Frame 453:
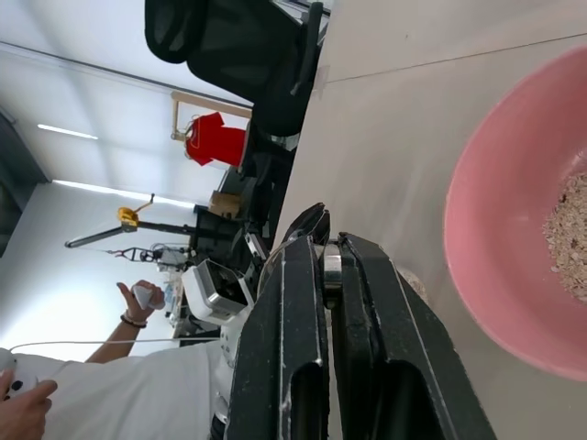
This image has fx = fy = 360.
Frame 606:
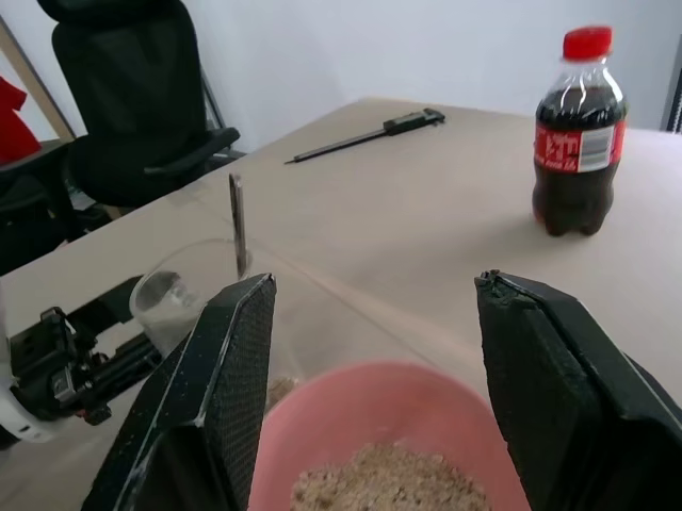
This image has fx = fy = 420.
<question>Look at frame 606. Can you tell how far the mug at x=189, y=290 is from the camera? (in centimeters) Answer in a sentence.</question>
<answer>The distance between the camera and the mug at x=189, y=290 comes out to 23.7 cm.</answer>
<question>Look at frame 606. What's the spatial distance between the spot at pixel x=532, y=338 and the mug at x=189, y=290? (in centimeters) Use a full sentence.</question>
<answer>A string stretched from the spot at pixel x=532, y=338 to the mug at x=189, y=290 would measure 20.5 cm.</answer>
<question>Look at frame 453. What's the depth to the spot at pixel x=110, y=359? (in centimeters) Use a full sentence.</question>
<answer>In camera coordinates, the spot at pixel x=110, y=359 has a depth of 102.9 cm.</answer>
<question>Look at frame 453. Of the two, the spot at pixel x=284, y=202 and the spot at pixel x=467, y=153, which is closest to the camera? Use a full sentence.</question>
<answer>Checking the spot at pixel x=284, y=202 against the spot at pixel x=467, y=153, the one with less depth is the spot at pixel x=467, y=153.</answer>
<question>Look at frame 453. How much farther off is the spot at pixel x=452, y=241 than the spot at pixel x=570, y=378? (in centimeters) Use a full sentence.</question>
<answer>The difference in camera distance, the spot at pixel x=452, y=241 minus the spot at pixel x=570, y=378, is 7.0 cm.</answer>
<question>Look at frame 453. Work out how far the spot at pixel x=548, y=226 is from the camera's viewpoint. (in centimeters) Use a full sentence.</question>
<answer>The distance from the camera to the spot at pixel x=548, y=226 is 19.4 cm.</answer>
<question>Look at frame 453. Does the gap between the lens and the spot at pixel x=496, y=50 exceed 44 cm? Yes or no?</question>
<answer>no</answer>
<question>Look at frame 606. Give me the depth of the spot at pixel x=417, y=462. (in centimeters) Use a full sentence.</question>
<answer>The spot at pixel x=417, y=462 lies at roughly 21.6 cm from the camera.</answer>
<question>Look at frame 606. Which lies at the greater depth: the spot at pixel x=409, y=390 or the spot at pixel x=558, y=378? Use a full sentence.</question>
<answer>Of the spot at pixel x=409, y=390 and the spot at pixel x=558, y=378, the camera is farther from the spot at pixel x=409, y=390.</answer>
